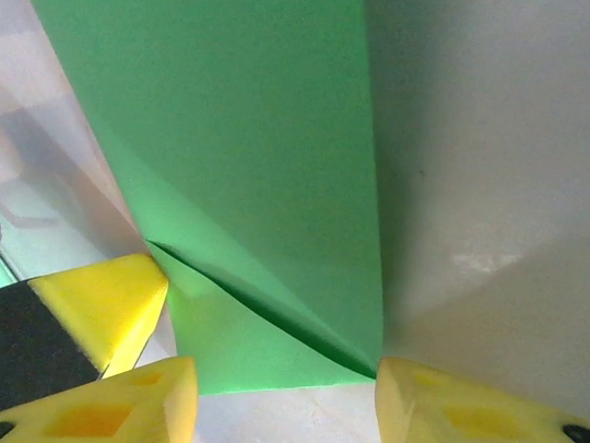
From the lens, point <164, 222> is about 0.13m away.
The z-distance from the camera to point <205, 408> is 0.22m.
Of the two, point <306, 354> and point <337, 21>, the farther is point <306, 354>.
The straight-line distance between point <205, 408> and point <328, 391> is 0.12m.
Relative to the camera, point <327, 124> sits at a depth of 0.07m.
